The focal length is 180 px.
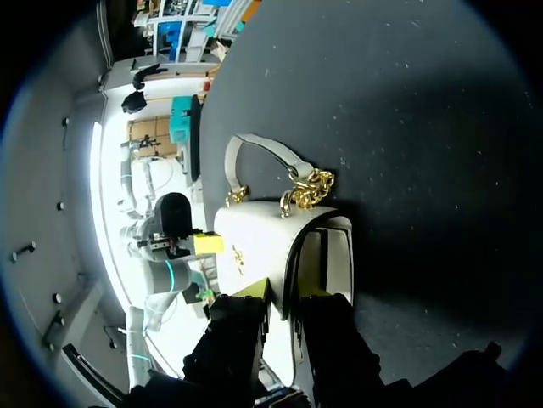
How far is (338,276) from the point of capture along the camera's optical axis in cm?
10.6

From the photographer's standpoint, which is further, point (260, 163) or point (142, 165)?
point (142, 165)

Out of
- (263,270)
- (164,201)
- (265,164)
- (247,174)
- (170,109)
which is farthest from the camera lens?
(170,109)

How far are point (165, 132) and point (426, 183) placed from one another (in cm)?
338.4

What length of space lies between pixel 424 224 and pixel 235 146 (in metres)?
0.243

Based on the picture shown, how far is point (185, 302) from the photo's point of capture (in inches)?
108.12

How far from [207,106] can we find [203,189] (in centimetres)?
30.0

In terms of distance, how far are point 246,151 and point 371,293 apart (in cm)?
21.4

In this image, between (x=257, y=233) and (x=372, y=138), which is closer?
(x=372, y=138)

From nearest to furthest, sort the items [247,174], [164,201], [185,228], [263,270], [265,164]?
[263,270], [265,164], [247,174], [164,201], [185,228]

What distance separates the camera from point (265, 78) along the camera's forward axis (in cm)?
16.2

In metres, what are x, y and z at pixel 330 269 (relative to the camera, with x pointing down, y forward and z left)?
(0.038, 0.109, -0.032)

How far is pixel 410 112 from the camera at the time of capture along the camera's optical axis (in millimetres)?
60

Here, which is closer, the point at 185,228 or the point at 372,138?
the point at 372,138

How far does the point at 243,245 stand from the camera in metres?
0.156

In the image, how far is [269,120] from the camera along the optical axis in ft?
0.553

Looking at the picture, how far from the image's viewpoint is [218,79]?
341 millimetres

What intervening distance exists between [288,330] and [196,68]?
12.014 feet

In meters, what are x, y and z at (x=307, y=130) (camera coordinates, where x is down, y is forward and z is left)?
(-0.061, 0.125, -0.020)

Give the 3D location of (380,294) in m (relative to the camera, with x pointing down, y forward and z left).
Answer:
(0.051, 0.088, -0.060)

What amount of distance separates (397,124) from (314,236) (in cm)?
8.1

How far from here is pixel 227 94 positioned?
0.282 metres

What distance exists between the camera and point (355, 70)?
7.7cm
